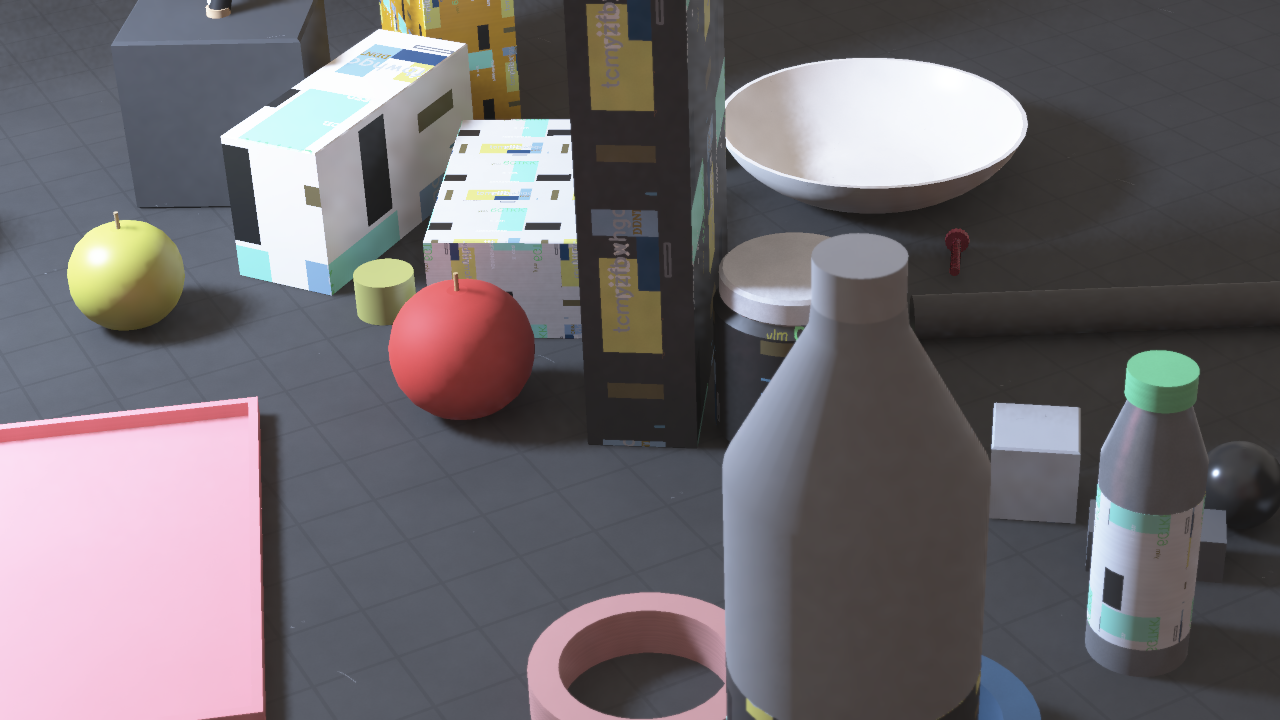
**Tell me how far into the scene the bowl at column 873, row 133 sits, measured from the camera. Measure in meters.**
1.49

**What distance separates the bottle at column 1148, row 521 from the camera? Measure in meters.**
0.97

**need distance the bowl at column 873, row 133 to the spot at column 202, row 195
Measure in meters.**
0.44

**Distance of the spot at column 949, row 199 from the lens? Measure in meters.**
1.38

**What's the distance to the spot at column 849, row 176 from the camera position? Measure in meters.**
1.44

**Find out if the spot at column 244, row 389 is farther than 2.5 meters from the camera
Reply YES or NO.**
NO.

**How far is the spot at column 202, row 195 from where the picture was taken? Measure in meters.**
1.44

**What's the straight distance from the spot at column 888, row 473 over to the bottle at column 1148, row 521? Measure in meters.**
0.30

